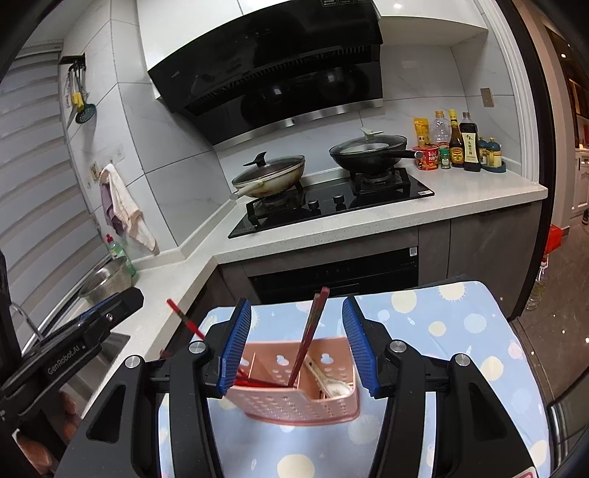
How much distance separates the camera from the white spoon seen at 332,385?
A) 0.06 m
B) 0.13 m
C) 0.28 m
C)
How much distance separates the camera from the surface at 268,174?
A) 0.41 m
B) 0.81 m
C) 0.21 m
B)
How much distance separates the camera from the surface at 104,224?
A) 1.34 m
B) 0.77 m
B)
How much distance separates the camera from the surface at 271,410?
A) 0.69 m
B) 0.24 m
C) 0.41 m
B)
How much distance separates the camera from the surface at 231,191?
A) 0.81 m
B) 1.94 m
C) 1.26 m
C)
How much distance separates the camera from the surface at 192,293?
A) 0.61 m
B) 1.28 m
A)
